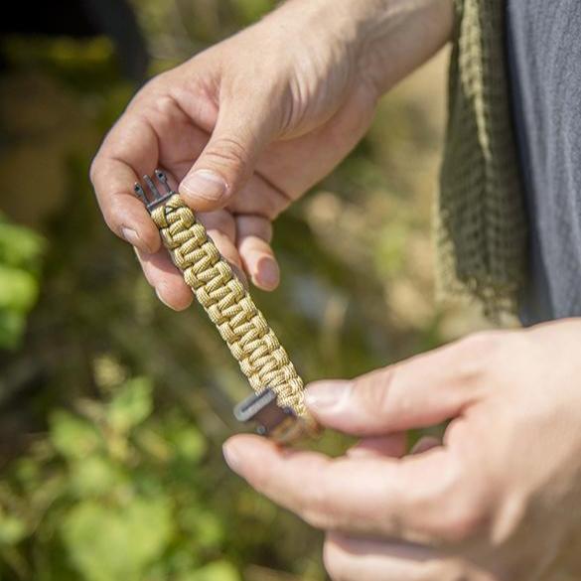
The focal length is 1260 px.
With the gripper opened to 11 mm, will the paracord bracelet at pixel x=231, y=317 fit between the fingers? (yes/no)
=> No.
what depth is the paracord bracelet at pixel x=231, y=317 at
Report lengths in millimetres.
=> 609
